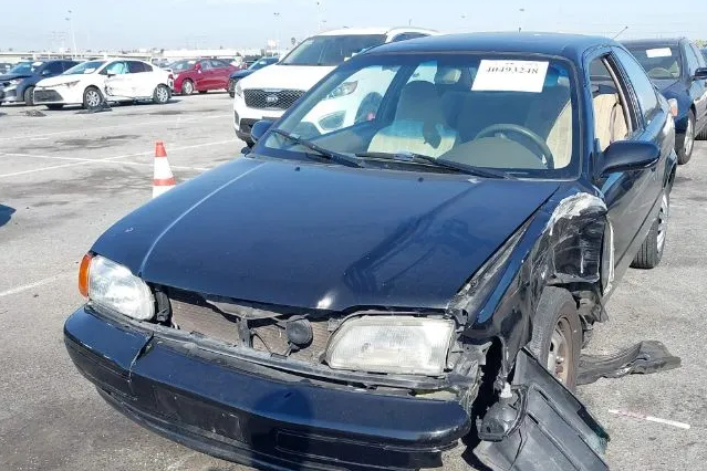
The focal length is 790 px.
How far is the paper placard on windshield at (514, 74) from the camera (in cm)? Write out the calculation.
Edges: (475, 75), (545, 77)
True span ≈ 34.7 cm
Span in the image = √((545 - 475)² + (77 - 75)²) = 70 px
Depth = focal length · true span / span in the image = 790 · 34.7 / 70 = 391.6 cm
